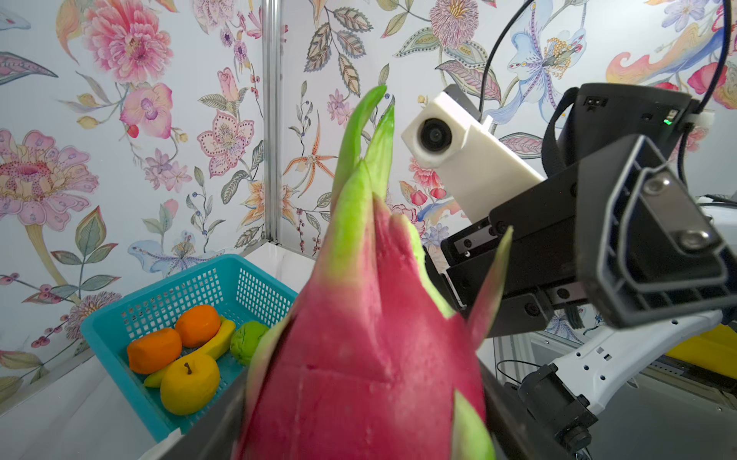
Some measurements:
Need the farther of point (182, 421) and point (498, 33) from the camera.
Point (498, 33) is further.

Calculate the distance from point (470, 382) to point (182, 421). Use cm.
Roughly 51 cm.

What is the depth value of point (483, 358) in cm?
58 cm from the camera.

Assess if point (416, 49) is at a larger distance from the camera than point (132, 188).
Yes

